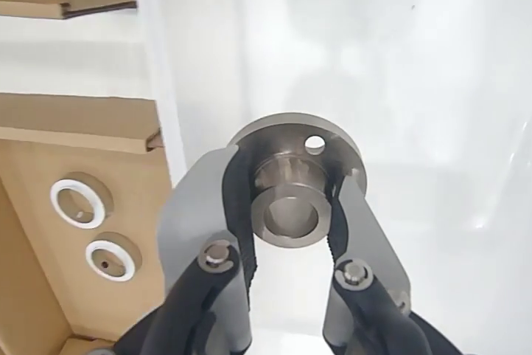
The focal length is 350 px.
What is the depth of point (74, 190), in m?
0.301
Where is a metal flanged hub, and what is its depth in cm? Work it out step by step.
Position in the image: (300, 156)
Opposite edges: (286, 113), (319, 240)
Span in the image = √((319 − 286)² + (240 − 113)²) = 131 px
True span ≈ 4.7 cm
Depth = focal length × true span ÷ span in the image = 350 × 4.7 ÷ 131 = 12.6 cm
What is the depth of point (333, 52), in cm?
21.1
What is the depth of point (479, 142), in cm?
22.1
